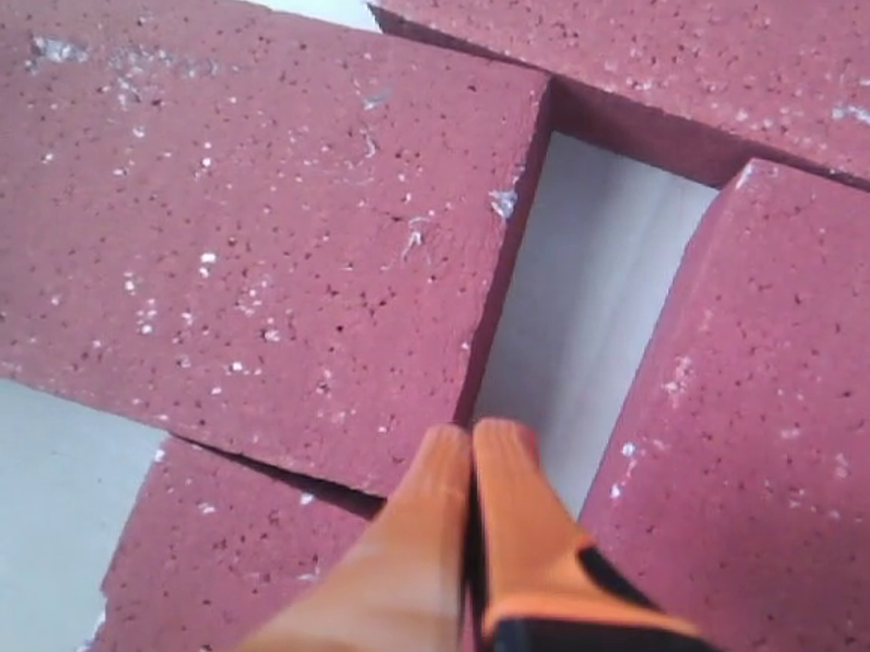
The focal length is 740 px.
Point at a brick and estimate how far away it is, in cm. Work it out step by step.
Pixel: (259, 246)
Endpoints: (182, 435), (281, 14)
Size in the image = √((281 − 182)² + (435 − 14)²) = 432 px
Actual size ≈ 11.6 cm
Distance from the camera = focal length × actual size ÷ size in the image = 740 × 11.6 ÷ 432 = 19.9 cm
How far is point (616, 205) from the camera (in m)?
0.237
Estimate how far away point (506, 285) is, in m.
0.229
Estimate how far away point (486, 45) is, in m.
0.197
